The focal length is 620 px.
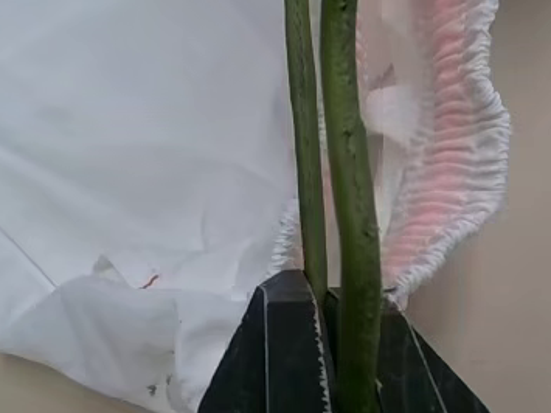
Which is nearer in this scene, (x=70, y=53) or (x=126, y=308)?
(x=126, y=308)

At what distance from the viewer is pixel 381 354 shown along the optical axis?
68 millimetres

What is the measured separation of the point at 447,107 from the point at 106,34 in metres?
0.171

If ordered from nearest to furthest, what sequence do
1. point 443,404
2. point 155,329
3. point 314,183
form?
point 443,404 → point 314,183 → point 155,329

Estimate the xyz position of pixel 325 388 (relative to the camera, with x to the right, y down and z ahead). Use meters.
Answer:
(0.005, 0.019, 0.063)

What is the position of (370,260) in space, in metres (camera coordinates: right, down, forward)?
(0.010, 0.006, 0.067)

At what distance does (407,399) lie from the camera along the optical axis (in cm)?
6.3

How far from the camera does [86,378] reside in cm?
17.5

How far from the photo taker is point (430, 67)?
0.349 ft

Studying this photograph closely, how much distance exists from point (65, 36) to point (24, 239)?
0.277ft

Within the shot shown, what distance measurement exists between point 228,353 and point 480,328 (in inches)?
5.25

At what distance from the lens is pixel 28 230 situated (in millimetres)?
202

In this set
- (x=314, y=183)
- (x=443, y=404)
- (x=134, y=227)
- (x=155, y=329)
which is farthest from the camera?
(x=134, y=227)

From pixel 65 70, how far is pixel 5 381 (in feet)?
0.377

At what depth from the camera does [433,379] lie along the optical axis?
6.6cm

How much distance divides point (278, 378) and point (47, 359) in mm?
136

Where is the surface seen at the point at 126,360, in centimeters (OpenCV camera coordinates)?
(-4.1, 4.3, 16.6)

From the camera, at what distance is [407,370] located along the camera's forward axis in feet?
0.218

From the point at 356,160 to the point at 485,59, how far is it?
4.7cm

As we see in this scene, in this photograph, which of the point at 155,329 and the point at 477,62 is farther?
the point at 155,329

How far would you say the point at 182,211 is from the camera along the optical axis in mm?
210

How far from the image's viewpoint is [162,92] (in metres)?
0.230

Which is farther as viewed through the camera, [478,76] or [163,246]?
[163,246]
